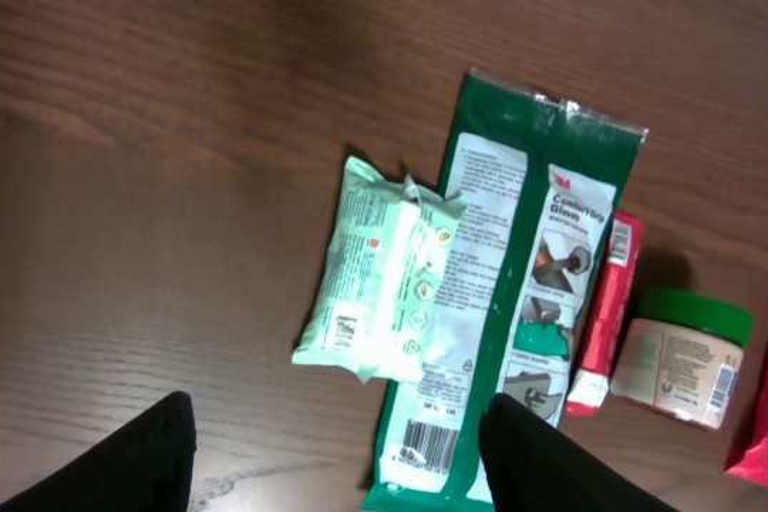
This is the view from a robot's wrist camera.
<question>If the gripper moves 120 mm in the direction it points, is it still short of the jar, or not?</question>
<answer>Yes</answer>
<question>Determine whether the package @ (396, 225) is within 100 mm of the end-effector fingertips.</question>
<answer>No</answer>
<question>can u tell if the jar is left or right of gripper
Answer in a sentence.</question>
<answer>To reach the jar, the hand has to go right.</answer>
<question>Along the direction of approach, how far does the red snack bag @ (623, 246) lie ahead of the tips in mm? Answer in a sentence.</question>
<answer>Ignoring sideways offset, the red snack bag @ (623, 246) is ahead of the fingertips along the gripper's axis by 242 mm.</answer>
